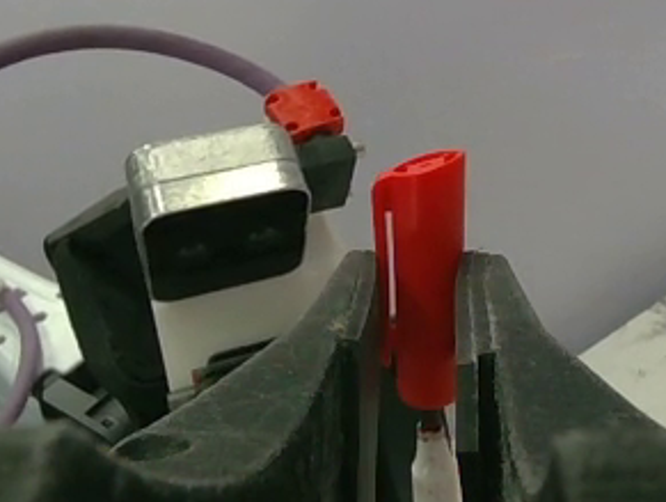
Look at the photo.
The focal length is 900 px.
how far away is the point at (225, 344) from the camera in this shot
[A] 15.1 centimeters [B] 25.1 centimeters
B
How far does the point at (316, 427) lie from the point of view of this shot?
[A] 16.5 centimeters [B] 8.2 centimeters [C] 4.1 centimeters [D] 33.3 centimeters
B
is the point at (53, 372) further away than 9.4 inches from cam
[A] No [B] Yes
B
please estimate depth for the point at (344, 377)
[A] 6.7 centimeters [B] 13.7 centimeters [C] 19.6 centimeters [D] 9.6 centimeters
D
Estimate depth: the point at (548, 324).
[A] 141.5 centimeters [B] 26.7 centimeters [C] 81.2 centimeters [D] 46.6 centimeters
C
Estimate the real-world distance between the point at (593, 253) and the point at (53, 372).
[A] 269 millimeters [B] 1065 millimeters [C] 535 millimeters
C
